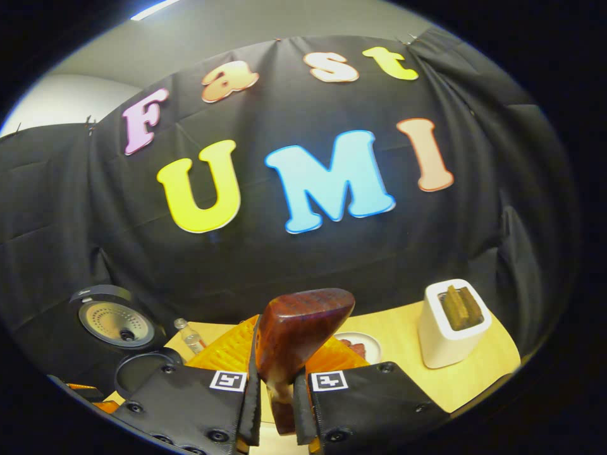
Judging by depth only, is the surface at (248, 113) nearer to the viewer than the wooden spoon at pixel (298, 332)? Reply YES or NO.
NO.

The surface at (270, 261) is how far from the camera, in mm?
658

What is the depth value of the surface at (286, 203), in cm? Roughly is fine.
63

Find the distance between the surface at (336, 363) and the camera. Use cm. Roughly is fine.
8

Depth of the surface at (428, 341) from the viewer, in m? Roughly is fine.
0.37

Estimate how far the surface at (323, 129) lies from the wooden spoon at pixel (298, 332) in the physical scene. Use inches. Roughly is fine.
27

